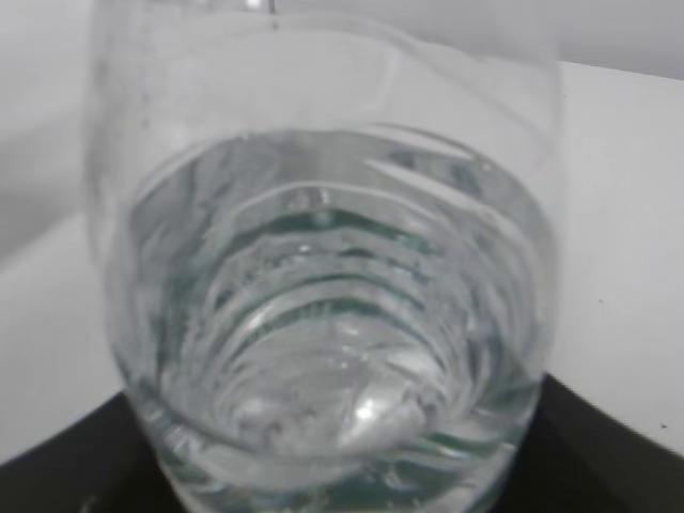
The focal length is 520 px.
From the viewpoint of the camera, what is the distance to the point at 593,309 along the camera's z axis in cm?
19.8

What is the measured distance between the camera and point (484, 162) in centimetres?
28.6

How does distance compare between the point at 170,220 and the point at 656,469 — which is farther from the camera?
the point at 170,220

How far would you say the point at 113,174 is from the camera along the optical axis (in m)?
0.309

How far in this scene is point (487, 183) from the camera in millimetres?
271

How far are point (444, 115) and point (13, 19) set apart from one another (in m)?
0.482

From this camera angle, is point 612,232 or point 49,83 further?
point 49,83

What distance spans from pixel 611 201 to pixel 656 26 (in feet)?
0.568

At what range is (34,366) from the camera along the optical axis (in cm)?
20.1

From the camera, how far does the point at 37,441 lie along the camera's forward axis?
17.6 cm

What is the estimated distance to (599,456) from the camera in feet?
0.219

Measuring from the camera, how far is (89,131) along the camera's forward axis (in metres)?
0.356

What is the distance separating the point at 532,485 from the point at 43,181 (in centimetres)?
32.1

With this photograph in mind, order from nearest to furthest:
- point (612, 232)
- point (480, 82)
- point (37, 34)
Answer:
point (612, 232), point (480, 82), point (37, 34)

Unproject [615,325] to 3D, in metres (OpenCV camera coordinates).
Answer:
(0.098, 0.032, 0.192)

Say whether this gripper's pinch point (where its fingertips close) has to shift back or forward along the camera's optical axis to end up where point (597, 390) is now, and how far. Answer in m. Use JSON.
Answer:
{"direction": "forward", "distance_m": 0.050}

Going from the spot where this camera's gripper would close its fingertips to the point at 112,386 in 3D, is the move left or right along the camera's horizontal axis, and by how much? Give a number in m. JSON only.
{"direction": "left", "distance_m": 0.083}

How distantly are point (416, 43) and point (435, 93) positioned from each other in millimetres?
95

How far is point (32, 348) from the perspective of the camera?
0.208 meters

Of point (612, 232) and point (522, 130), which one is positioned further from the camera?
point (522, 130)

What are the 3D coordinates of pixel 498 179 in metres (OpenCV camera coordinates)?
(0.080, -0.030, 0.272)

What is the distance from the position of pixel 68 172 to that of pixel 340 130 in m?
0.165

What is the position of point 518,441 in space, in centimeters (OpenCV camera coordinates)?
(2.4, 2.9, 7.4)

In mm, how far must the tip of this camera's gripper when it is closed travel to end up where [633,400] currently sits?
107

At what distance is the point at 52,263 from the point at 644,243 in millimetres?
266

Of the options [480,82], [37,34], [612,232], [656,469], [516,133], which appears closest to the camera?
[656,469]

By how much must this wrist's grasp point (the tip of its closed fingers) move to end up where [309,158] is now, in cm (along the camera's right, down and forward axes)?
(-1.9, -7.2, 18.8)
